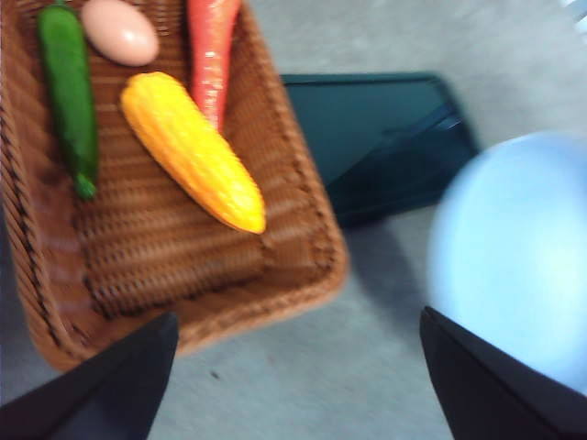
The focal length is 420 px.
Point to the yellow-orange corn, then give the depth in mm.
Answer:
(193, 151), 291 mm

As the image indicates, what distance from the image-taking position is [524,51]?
0.69 metres

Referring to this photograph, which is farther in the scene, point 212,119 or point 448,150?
point 448,150

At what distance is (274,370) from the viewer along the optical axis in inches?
12.51

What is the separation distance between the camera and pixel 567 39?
0.78 metres

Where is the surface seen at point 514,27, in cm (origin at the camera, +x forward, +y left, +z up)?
(70.3, -35.9, 32.6)

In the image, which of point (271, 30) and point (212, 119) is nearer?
point (212, 119)

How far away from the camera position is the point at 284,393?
0.32 meters

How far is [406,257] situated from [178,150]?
242 millimetres

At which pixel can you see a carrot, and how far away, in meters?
(209,55), 0.333 meters

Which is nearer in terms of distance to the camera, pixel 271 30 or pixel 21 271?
pixel 21 271

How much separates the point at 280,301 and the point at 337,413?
0.12 meters

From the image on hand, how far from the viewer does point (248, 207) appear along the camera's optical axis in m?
0.30

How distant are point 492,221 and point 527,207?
0.04 m

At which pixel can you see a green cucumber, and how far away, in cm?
(69, 92), 28.7 cm

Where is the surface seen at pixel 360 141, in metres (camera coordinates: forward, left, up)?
(0.439, -0.064, 0.084)

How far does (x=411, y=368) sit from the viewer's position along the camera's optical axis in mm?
371

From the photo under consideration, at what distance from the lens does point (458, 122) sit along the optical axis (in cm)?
52.5

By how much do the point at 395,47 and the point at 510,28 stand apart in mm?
295

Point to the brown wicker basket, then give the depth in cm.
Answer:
[293,238], 32.3 cm

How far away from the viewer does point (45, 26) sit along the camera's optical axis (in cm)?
29.2
